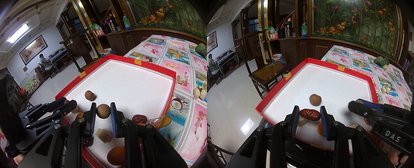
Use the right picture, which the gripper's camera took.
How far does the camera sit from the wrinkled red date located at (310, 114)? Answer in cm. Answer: 10.8 cm
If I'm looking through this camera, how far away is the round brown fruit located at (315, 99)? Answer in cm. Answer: 16.1 cm
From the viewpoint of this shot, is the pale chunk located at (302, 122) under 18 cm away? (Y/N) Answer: Y
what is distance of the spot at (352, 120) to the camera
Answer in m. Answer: 0.146 m
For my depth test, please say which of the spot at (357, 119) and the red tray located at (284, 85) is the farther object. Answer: the red tray located at (284, 85)
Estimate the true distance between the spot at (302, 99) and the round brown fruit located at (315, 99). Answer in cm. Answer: 4.0 cm
